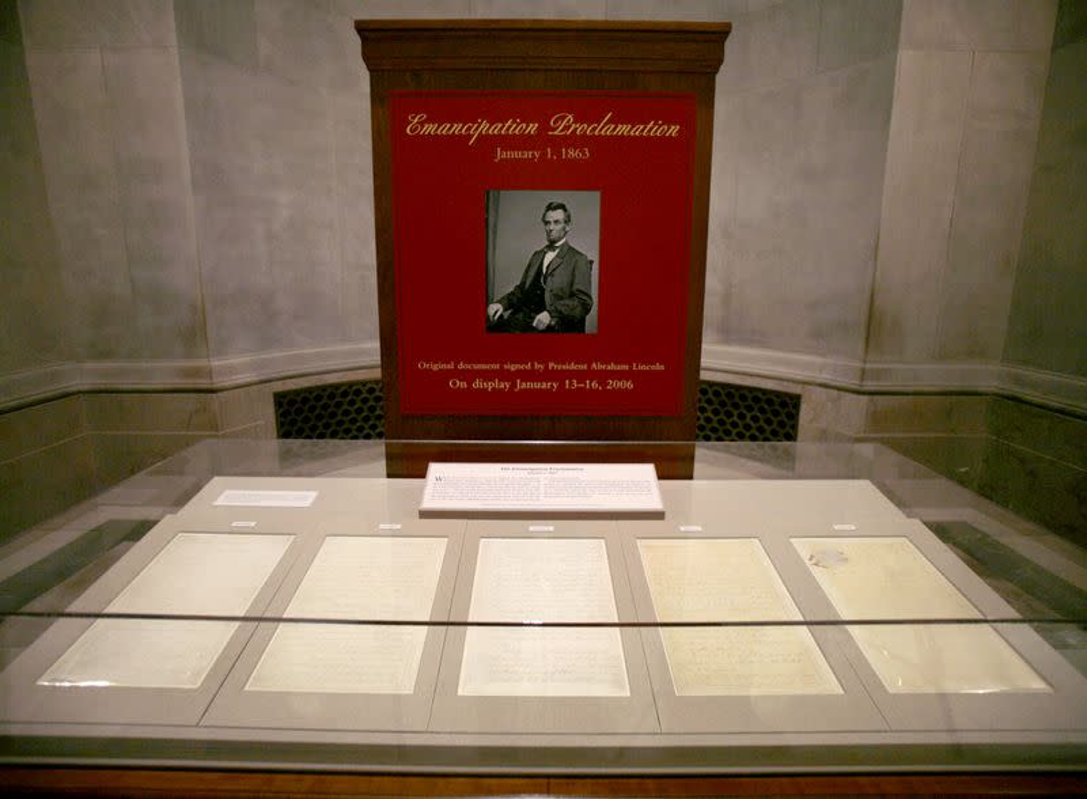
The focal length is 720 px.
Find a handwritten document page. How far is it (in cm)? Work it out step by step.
Pixel: (174, 593)
Opposite edges: (38, 682), (291, 536)
Size in the image = √((291 - 38)² + (682 - 536)²) = 292 px
True size ≈ 41.1 cm
Depth = focal length · true size / size in the image = 720 · 41.1 / 292 = 101.3 cm
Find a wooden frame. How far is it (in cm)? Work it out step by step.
Pixel: (531, 74)
Opposite edges: (536, 457), (544, 21)
Size in the image = √((544 - 536)² + (457 - 21)²) = 436 px
True size ≈ 77.9 cm
Depth = focal length · true size / size in the image = 720 · 77.9 / 436 = 128.6 cm
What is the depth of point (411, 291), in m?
1.371
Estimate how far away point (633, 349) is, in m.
1.399
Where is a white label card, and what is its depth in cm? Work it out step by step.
Pixel: (542, 488)
Opposite edges: (425, 488), (659, 488)
Size in the image = 659 - 425 = 234 px
True size ≈ 42.5 cm
Depth = focal length · true size / size in the image = 720 · 42.5 / 234 = 130.8 cm
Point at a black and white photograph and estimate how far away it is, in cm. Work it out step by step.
Pixel: (542, 261)
Opposite edges: (540, 332), (544, 192)
Size in the image = √((544 - 540)² + (332 - 192)²) = 140 px
True size ≈ 26.2 cm
Depth = focal length · true size / size in the image = 720 · 26.2 / 140 = 134.7 cm
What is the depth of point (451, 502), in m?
1.267
